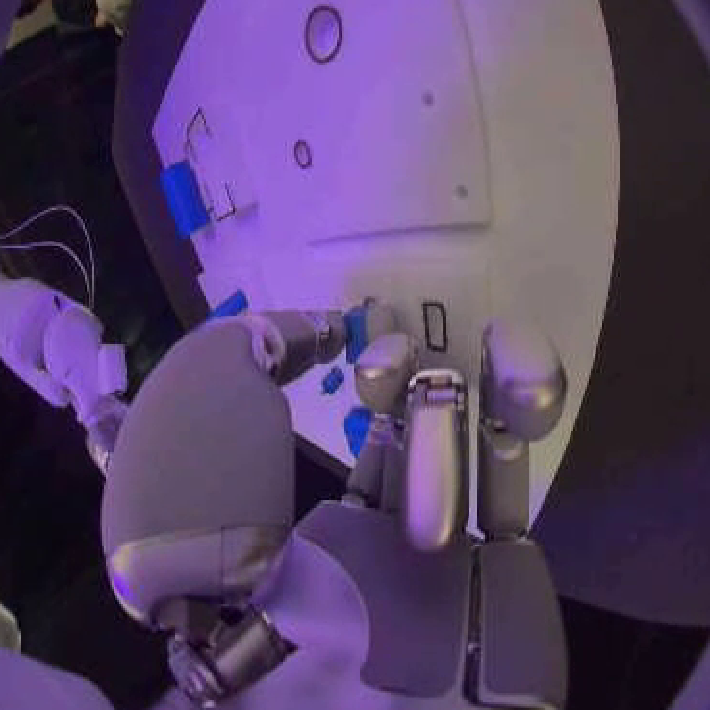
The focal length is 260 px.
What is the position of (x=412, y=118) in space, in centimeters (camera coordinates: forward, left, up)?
(8.7, -2.4, 7.5)

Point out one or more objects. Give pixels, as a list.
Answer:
- board (505,87)

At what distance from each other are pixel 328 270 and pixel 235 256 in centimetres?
12.0

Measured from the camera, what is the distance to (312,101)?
10.5cm

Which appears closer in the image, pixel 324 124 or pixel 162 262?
pixel 324 124

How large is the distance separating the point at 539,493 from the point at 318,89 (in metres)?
0.231

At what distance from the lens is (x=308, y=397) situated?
0.287 m

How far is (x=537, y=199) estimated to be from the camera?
0.079 m

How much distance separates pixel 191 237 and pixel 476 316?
32.9 cm

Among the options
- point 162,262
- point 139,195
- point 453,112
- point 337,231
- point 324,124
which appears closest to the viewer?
point 453,112

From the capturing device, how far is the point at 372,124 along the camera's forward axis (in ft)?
0.317

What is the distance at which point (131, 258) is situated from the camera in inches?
20.14

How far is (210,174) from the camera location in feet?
0.535

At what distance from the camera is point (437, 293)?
12.3 centimetres

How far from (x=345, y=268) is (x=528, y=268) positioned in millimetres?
99

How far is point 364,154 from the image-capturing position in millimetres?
106

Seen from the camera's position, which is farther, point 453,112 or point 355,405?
point 355,405

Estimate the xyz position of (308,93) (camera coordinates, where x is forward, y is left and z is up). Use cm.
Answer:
(10.4, 2.1, 10.4)
